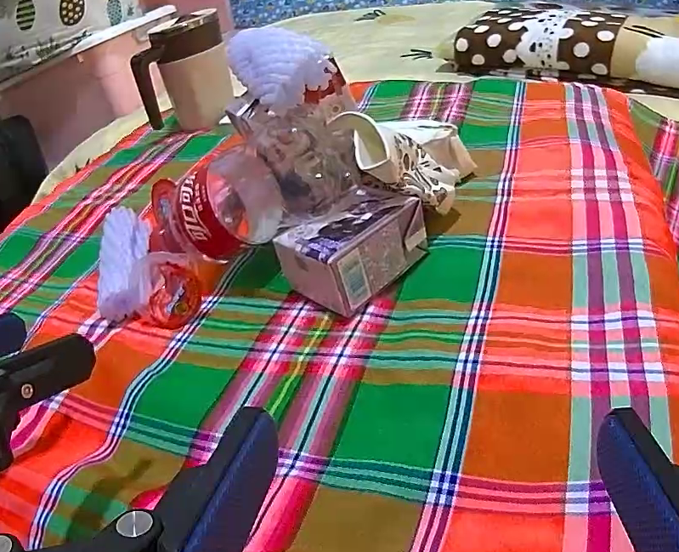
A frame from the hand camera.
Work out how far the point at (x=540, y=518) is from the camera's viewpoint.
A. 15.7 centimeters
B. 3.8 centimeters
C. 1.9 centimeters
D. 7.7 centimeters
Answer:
A
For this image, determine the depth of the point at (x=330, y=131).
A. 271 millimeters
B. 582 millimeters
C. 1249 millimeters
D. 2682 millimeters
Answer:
A
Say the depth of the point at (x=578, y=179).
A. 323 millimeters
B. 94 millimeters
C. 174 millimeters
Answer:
A
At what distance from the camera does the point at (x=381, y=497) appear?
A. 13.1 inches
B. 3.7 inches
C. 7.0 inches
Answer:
C
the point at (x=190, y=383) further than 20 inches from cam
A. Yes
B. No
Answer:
B
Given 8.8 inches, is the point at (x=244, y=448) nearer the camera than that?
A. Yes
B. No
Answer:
A
